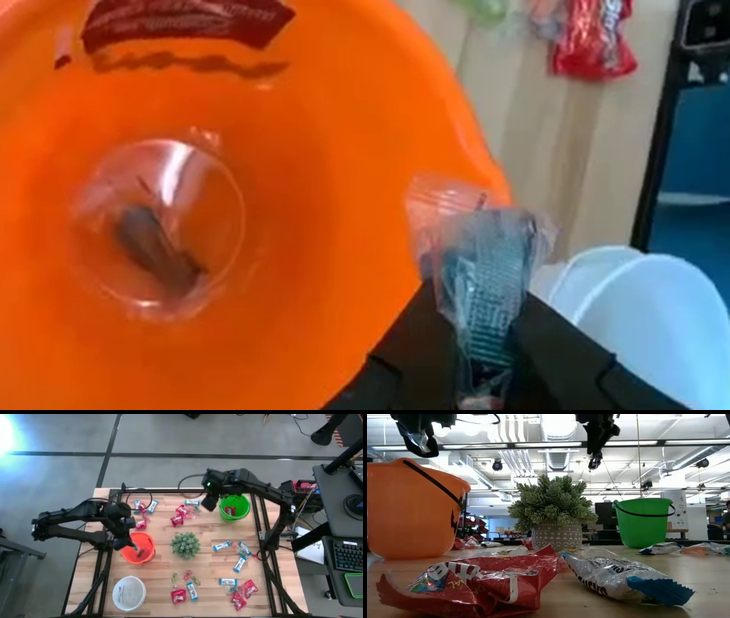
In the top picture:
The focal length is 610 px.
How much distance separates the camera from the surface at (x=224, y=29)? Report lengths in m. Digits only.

0.206

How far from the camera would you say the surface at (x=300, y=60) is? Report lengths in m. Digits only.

0.221

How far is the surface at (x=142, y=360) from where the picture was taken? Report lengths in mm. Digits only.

255

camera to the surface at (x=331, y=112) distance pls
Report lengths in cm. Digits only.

23.7

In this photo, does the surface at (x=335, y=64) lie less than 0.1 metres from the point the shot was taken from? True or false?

False.

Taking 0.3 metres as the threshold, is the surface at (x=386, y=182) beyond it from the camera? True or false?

False.

